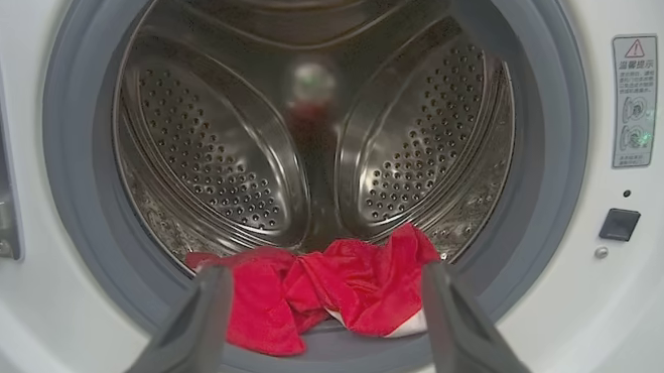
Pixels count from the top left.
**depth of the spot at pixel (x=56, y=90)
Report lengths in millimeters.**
I'd estimate 263mm.

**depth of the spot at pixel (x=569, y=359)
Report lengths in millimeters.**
I'd estimate 354mm.

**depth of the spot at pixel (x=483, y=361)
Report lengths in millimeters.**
I'd estimate 75mm.

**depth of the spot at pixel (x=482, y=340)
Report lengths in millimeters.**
I'd estimate 80mm.

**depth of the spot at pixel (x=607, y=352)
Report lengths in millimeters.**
I'd estimate 341mm.

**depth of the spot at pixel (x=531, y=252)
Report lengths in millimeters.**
I'd estimate 323mm.

